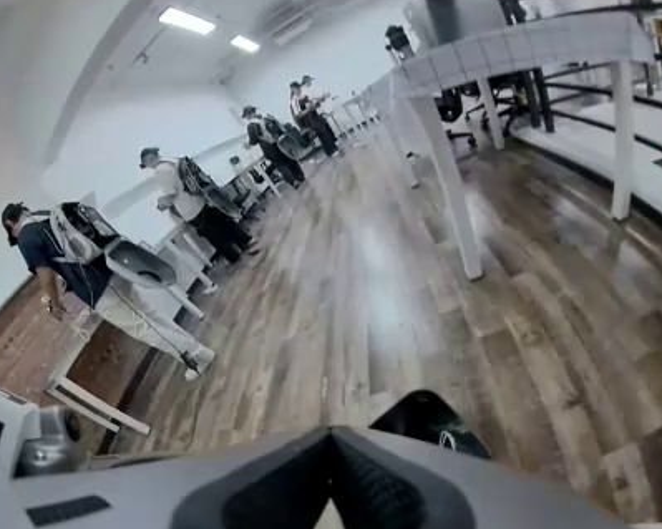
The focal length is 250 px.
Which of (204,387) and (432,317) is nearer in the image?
(432,317)

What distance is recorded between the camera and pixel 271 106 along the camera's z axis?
5.078m

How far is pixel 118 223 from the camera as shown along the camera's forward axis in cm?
231.6

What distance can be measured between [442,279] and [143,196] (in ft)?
11.129

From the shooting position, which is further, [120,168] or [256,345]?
[120,168]

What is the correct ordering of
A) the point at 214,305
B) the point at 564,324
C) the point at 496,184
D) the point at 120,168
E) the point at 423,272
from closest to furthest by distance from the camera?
the point at 564,324
the point at 423,272
the point at 496,184
the point at 214,305
the point at 120,168

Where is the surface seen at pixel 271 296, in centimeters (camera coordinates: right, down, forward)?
(-40.5, 20.9, 166.1)

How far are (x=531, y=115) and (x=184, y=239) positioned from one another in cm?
366.7

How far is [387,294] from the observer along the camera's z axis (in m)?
1.081

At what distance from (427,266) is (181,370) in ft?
5.872

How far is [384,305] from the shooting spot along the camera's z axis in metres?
1.038

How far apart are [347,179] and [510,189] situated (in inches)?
71.31

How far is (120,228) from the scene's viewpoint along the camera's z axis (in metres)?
2.321

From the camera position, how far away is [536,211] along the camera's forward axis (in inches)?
37.42

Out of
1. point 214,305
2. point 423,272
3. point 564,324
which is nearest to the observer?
point 564,324

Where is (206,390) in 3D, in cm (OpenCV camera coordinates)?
(-73.4, 71.7, 125.7)

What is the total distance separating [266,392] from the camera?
1.011 meters

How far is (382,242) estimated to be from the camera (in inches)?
55.54

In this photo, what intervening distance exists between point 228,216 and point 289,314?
1802mm

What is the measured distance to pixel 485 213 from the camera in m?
1.133

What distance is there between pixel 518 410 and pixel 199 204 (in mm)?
2914

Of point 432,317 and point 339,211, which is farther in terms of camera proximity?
point 339,211

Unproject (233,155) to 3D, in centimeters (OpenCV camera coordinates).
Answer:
(-189.7, -217.8, 464.5)
